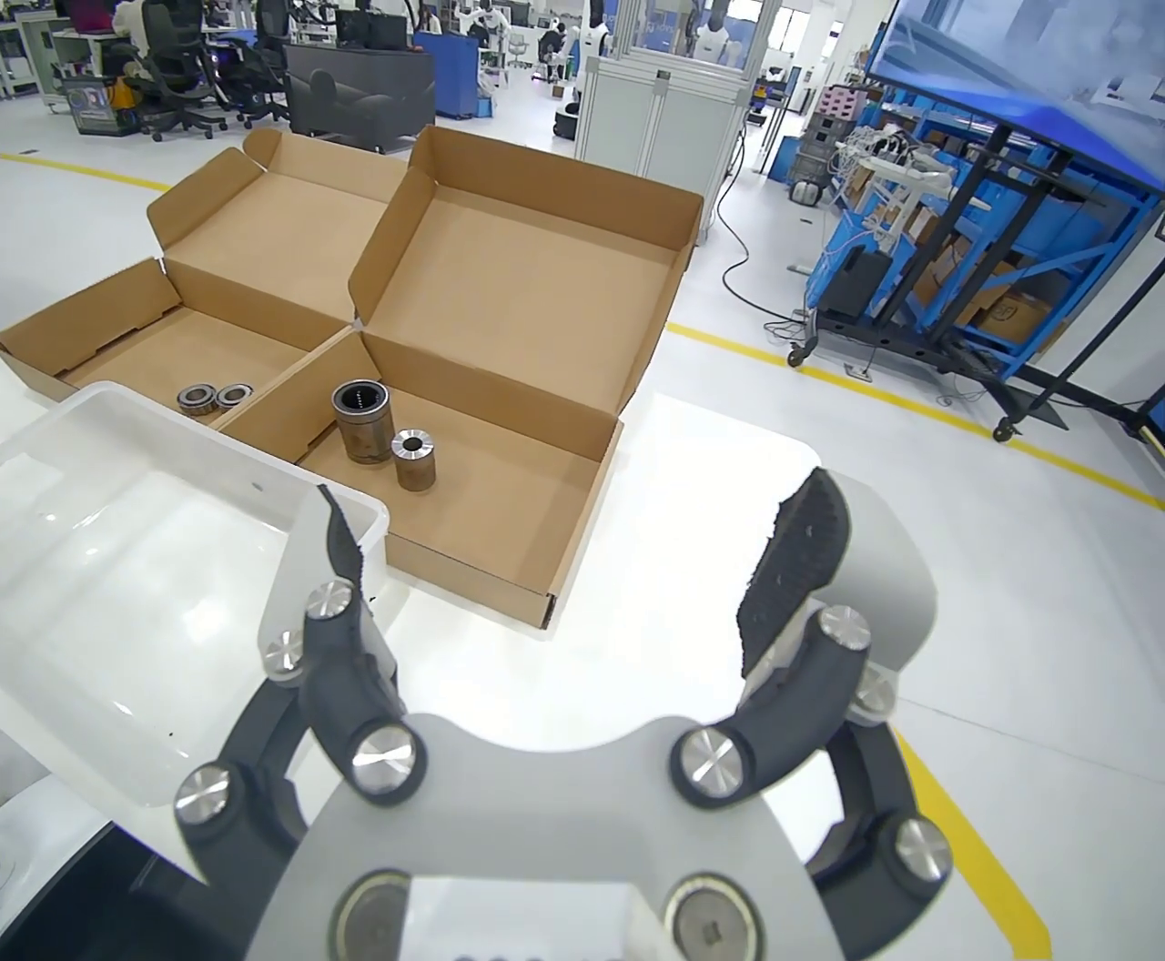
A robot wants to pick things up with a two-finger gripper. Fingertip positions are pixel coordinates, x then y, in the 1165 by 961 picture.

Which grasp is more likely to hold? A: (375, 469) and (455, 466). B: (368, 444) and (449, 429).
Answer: A

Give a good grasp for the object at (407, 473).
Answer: [[385, 470], [445, 459]]

